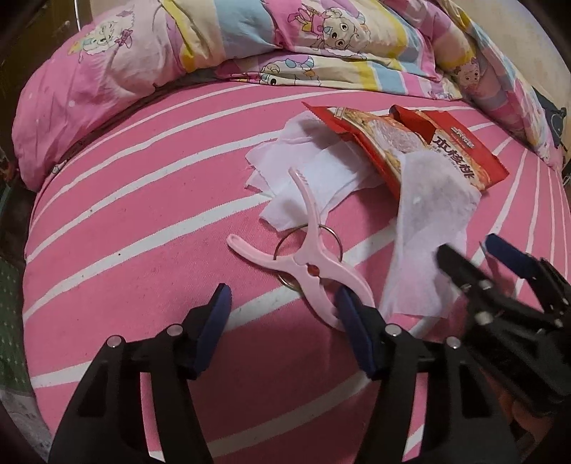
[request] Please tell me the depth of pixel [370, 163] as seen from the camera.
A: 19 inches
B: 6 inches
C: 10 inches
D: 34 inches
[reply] B
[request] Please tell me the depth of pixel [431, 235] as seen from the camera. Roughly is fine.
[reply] 5 inches.
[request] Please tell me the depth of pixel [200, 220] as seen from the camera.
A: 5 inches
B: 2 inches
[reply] A
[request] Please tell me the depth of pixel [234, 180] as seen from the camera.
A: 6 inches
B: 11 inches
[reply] A
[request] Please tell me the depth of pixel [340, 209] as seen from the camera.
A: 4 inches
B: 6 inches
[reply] B
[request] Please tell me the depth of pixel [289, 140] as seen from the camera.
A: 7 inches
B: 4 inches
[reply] A
